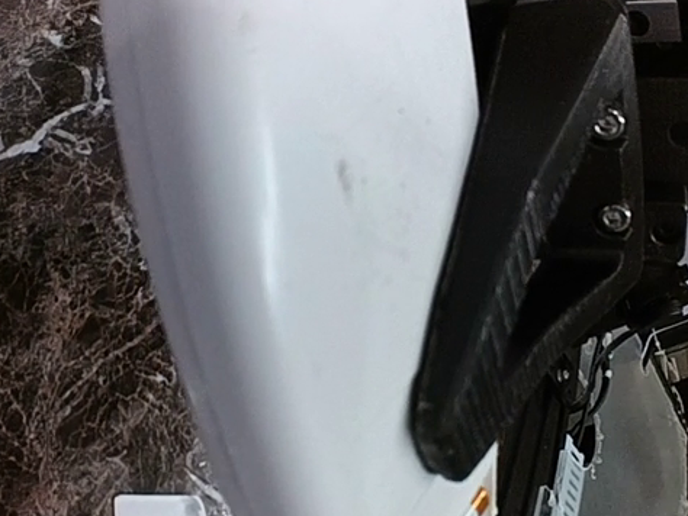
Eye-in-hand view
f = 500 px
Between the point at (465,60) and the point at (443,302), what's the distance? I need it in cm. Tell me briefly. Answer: Close to 3.5 cm.
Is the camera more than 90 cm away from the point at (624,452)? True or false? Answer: False
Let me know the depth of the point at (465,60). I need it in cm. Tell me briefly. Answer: The depth is 6.6 cm.
